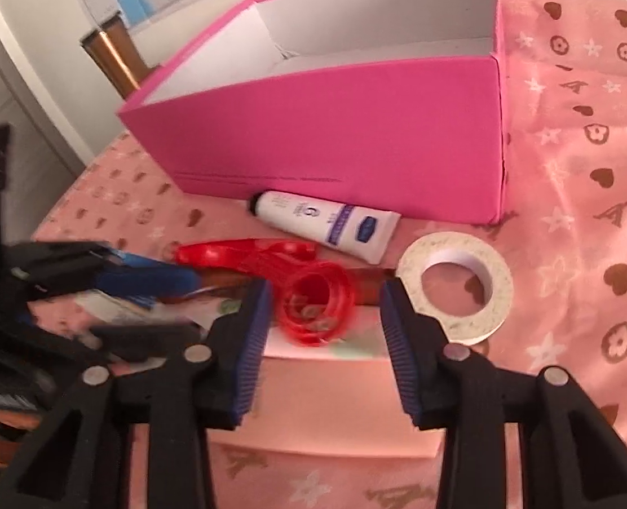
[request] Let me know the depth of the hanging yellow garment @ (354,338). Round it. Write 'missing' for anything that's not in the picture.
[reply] missing
[request] Where in the image do you see an open pink box, and how far from the camera (in cm)? Write 'missing' for anything that's not in the picture.
[reply] (337,134), 17 cm
[request] Can you tell how far the white tube is from the camera? Round it. Write 'missing' for anything that's not in the picture.
[reply] ~21 cm.
[request] What's the camera depth reading for the white tape roll? Round it. Write 'missing' for anything that's not in the picture.
[reply] ~17 cm.
[request] What's the depth to the spot at pixel (564,246)? Round it.
[reply] ~15 cm.
[request] Which of the spot at pixel (307,206) and the spot at pixel (243,104) is the camera farther from?
[reply] The spot at pixel (307,206).
